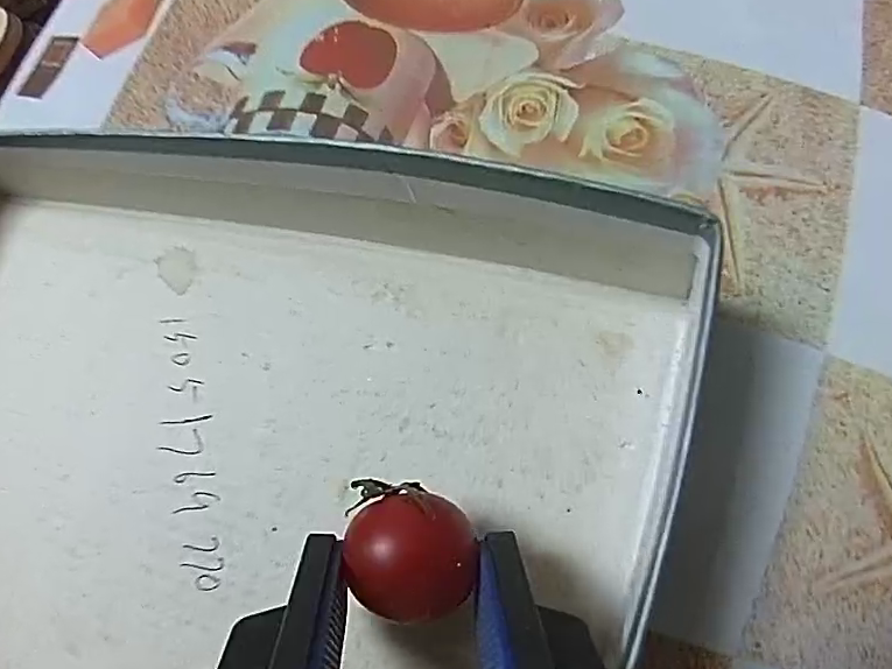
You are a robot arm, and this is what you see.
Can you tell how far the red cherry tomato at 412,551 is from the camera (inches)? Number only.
4.4
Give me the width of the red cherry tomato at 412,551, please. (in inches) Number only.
0.9
